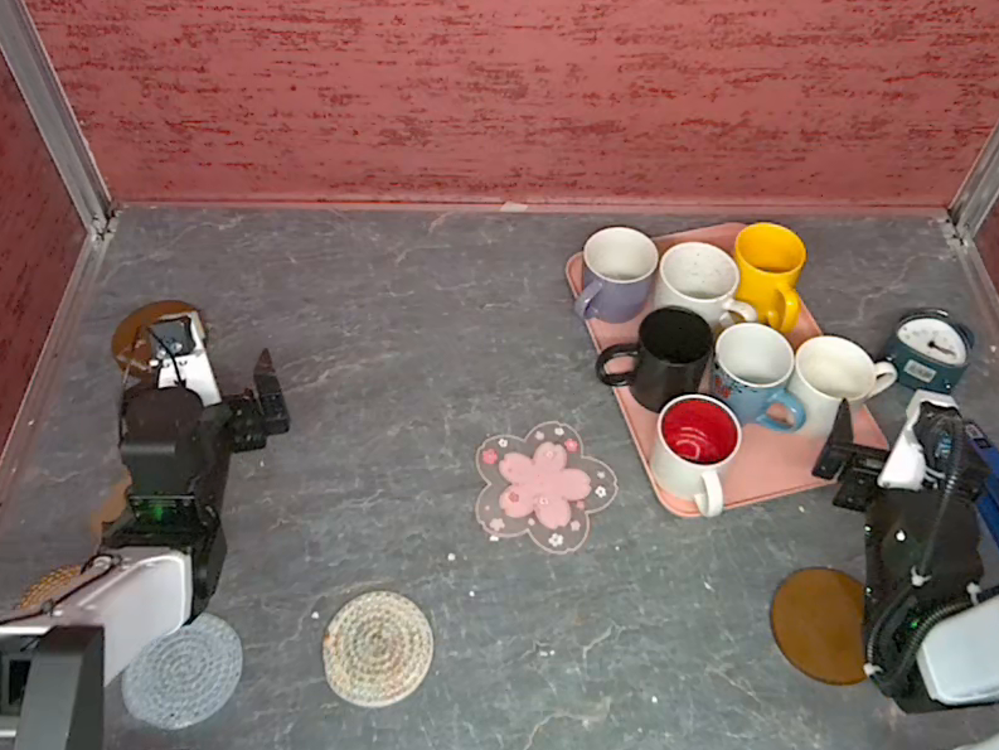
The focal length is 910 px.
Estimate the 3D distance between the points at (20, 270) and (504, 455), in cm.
62.8
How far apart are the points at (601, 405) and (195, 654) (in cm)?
49.5
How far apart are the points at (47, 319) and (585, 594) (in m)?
0.775
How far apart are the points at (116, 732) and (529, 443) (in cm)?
48.3
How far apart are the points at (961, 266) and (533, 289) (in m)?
0.579
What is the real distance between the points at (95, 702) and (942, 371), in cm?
91.0
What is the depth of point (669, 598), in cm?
90.9
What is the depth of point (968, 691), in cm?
64.9
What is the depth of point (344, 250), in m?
1.207
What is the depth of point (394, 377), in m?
1.075
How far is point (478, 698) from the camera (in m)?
0.845
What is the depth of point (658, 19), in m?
1.032
